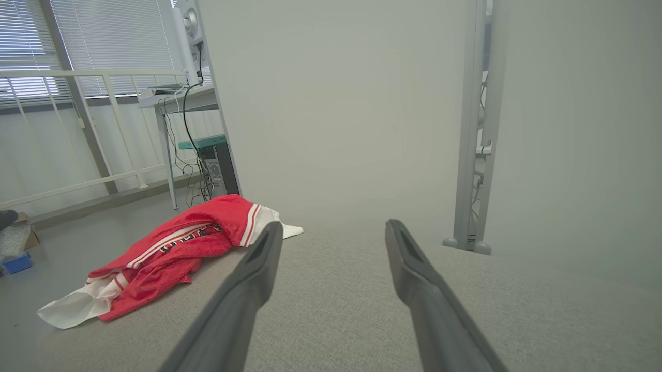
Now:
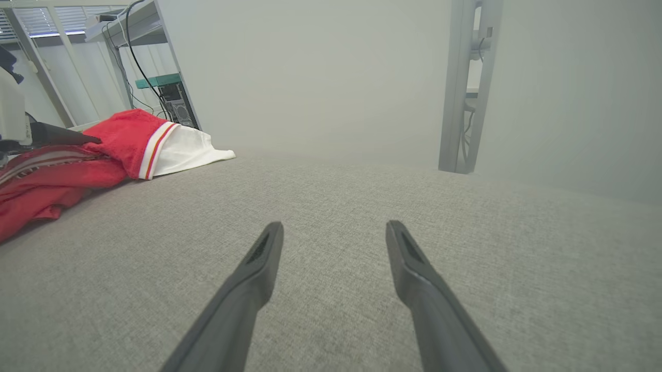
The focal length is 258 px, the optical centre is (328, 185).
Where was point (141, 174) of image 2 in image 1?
[242, 243]
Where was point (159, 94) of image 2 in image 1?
[198, 154]
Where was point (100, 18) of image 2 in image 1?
[156, 92]
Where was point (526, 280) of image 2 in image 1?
[524, 334]
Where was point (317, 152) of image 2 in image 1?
[348, 217]
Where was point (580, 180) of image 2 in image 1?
[569, 253]
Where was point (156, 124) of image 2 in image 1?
[249, 205]
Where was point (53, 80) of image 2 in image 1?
[97, 135]
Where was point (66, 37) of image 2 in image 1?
[114, 99]
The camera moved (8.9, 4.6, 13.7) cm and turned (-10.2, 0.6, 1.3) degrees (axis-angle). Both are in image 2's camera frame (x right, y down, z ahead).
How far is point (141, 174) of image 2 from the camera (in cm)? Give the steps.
In image 1: (242, 243)
Lens distortion: small
With the camera's turn undone = (242, 243) rotated by (10.2, -0.6, -1.3) degrees = (242, 198)
Shift in x = 242 - 141 = 101 px
Pixels from centre = 242 - 328 = -86 px
Depth = (focal length × move right - pixels from centre × move ahead) / shift = (258 × 8.9 - (-86) × 13.7) / 101 = (2296.2 - (-1178.2)) / 101 = 3474.4 / 101 = 34.4 cm
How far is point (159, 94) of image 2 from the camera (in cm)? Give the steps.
In image 1: (198, 154)
Lens distortion: small
With the camera's turn undone = (198, 154) rotated by (10.2, -0.6, -1.3) degrees = (188, 109)
Shift in x = 188 - 159 = 29 px
Pixels from centre = 188 - 328 = -140 px
Depth = (focal length × move right - pixels from centre × move ahead) / shift = (258 × 8.9 - (-140) × 13.7) / 29 = (2296.2 - (-1918)) / 29 = 4214.2 / 29 = 145.3 cm
